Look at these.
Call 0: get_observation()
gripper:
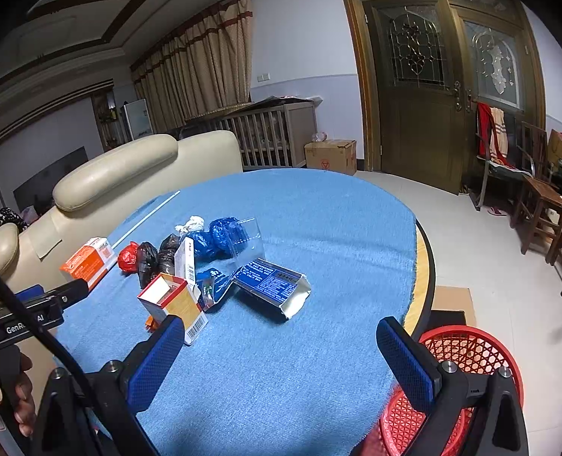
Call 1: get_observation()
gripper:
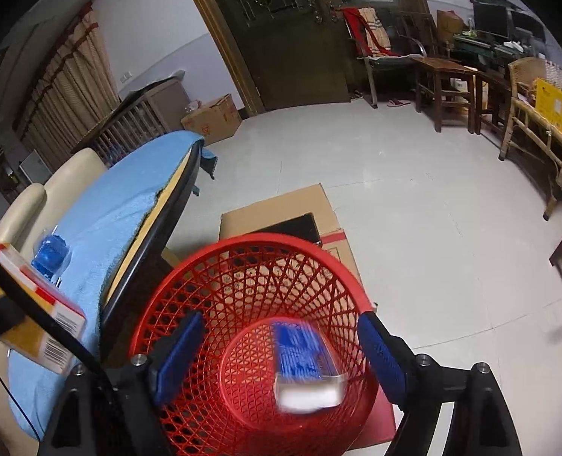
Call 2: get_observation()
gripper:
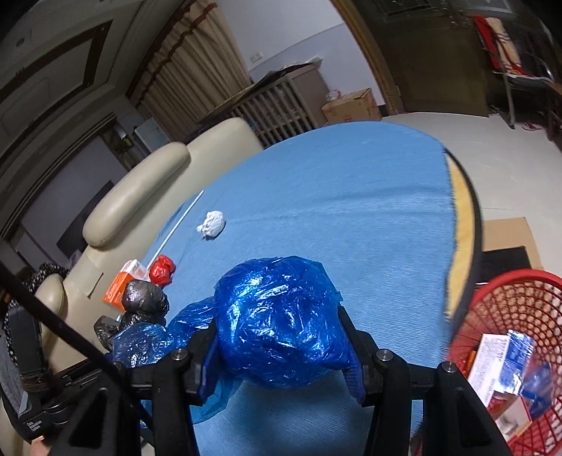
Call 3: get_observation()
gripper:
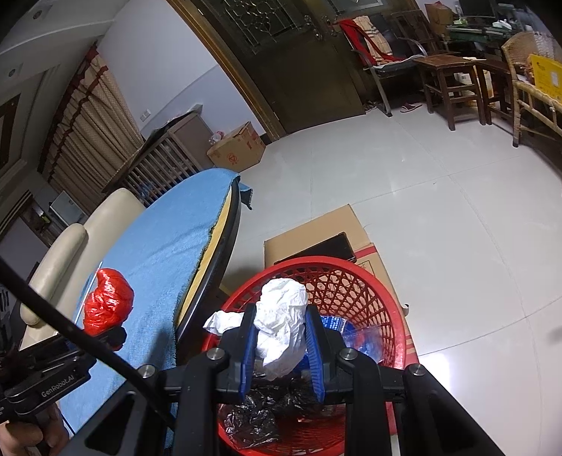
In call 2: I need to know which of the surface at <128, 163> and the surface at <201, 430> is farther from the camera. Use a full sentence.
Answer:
Between the surface at <128, 163> and the surface at <201, 430>, the greater distance from the camera belongs to the surface at <128, 163>.
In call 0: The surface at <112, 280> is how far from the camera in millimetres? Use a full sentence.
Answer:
Along the camera's viewing axis, the surface at <112, 280> is 398mm out.
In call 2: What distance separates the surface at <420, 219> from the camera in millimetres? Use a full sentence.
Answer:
From where the picture was taken, the surface at <420, 219> is about 236mm away.
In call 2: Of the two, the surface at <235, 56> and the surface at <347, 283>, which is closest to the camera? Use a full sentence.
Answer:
Of the surface at <235, 56> and the surface at <347, 283>, the lower depth value goes to the surface at <347, 283>.
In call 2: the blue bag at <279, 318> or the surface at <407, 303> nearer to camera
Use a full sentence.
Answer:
From the camera's viewpoint, the closer of the blue bag at <279, 318> and the surface at <407, 303> is the blue bag at <279, 318>.
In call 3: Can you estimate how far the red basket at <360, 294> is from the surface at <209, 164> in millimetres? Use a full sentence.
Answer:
The distance of the surface at <209, 164> from the red basket at <360, 294> is about 2343mm.
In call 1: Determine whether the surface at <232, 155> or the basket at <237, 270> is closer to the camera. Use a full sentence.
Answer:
Of the surface at <232, 155> and the basket at <237, 270>, the lower depth value goes to the basket at <237, 270>.
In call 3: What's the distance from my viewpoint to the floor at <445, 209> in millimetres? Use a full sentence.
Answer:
The camera sees the floor at <445, 209> at a depth of 862mm.
